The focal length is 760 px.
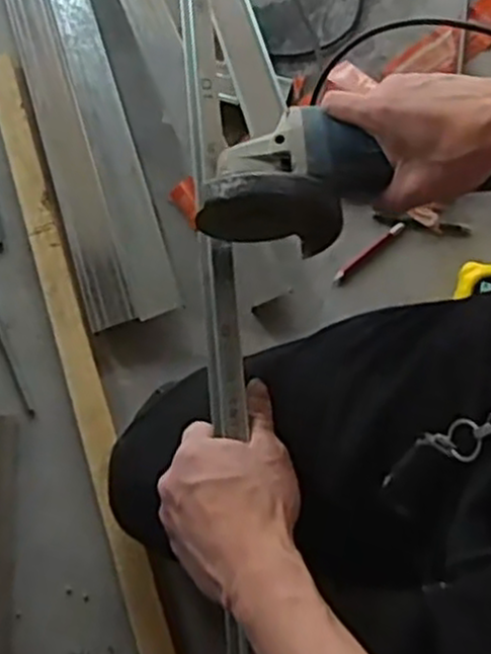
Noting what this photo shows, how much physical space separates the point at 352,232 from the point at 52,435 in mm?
365

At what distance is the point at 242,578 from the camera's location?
501 millimetres

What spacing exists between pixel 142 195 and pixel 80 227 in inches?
2.86

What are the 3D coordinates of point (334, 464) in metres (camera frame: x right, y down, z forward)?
(0.058, 0.086, 0.554)

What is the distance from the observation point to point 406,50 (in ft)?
2.756

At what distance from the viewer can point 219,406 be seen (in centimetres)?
57.9

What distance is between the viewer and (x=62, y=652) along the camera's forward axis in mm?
752

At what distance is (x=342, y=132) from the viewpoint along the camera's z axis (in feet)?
1.790

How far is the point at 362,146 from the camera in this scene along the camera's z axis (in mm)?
537

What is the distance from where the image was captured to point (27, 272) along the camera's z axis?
0.798 meters

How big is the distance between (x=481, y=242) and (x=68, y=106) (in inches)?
18.42

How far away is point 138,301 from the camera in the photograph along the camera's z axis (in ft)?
2.539

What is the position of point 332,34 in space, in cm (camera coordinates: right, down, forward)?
(10.1, -33.9, 84.3)

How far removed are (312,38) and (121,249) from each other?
0.329 metres

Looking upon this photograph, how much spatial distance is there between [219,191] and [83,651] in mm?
471

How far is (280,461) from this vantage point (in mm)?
551

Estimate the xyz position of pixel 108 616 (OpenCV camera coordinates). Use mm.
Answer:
(-128, 253, 761)

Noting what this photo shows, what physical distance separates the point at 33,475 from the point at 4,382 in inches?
3.88
